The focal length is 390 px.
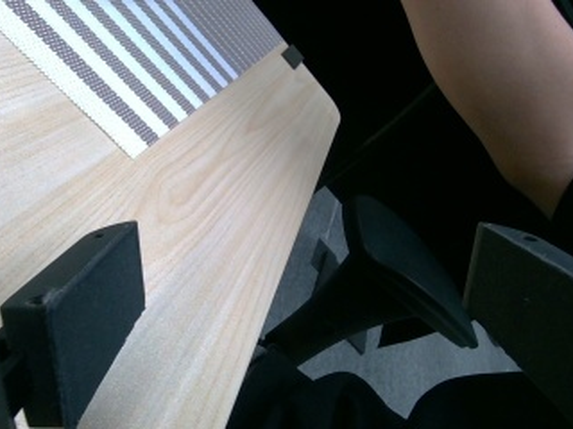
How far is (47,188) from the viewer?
5.41 inches

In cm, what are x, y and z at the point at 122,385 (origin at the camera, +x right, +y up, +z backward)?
(-5.4, -5.6, -12.5)

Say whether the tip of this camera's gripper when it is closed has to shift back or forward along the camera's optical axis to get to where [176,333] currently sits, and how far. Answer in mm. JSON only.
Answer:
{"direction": "forward", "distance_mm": 35}

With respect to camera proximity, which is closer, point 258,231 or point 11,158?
point 11,158

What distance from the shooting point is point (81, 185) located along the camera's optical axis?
0.488ft

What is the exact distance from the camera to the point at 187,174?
0.197 meters

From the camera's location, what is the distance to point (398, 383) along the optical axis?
58.29 inches

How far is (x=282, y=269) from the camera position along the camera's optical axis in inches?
8.64

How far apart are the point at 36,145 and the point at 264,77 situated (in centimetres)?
22.0

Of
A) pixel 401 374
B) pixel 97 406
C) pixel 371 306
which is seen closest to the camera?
pixel 97 406

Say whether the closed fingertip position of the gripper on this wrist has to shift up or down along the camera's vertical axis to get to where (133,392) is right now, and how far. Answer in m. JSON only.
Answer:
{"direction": "down", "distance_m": 0.051}

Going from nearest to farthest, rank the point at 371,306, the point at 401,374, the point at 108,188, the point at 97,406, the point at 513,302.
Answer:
the point at 513,302 → the point at 97,406 → the point at 108,188 → the point at 371,306 → the point at 401,374

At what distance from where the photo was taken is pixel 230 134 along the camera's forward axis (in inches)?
9.69

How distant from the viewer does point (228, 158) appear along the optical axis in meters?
0.231

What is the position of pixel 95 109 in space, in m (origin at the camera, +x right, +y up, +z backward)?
(-0.087, 0.048, -0.172)

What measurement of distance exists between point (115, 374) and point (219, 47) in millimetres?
248

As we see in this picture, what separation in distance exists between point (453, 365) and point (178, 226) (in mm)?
2100

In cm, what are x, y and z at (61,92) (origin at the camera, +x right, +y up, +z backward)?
(-9.7, 5.3, -16.3)

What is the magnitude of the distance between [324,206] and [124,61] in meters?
1.588

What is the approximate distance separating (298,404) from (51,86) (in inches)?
9.32

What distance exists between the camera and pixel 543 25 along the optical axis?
25.5 centimetres

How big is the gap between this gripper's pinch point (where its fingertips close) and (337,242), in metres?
1.609

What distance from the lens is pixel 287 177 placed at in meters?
0.275

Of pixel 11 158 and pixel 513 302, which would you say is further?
pixel 11 158

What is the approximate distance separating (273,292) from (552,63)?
23.5 cm

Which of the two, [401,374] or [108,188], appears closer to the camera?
[108,188]

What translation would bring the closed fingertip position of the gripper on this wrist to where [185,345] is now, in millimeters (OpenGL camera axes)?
(-44, -44, -35)
